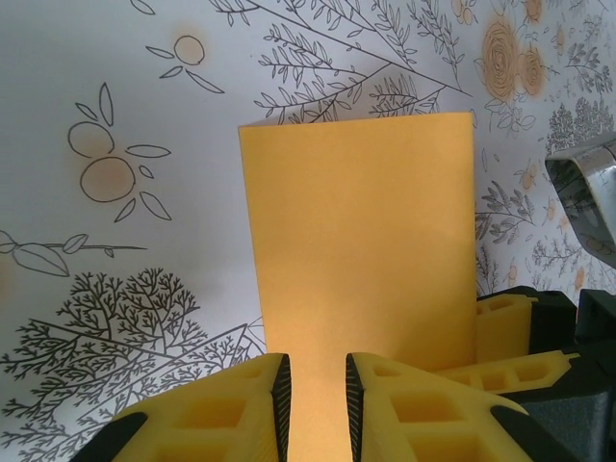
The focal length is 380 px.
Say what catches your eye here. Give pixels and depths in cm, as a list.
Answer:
- sheet (361, 241): 12.8 cm

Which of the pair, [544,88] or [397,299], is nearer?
[397,299]

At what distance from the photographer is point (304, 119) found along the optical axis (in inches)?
5.12

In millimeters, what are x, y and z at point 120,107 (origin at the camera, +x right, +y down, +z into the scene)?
(-48, -32, 95)

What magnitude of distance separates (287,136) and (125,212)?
5.3 centimetres

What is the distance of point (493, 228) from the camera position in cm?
21.8

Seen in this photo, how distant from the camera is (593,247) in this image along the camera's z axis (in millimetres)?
143

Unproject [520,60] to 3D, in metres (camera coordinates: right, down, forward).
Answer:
(0.126, -0.103, 0.224)

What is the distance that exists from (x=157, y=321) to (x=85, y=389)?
0.076 feet

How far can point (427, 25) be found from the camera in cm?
16.7

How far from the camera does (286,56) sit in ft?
0.405

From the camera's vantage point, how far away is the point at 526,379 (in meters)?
0.120

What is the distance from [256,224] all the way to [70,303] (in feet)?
0.179

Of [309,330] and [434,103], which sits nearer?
[309,330]

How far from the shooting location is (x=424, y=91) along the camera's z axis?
0.555 ft

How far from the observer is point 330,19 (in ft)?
0.438

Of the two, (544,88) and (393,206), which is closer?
(393,206)

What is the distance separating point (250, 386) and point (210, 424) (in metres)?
0.010
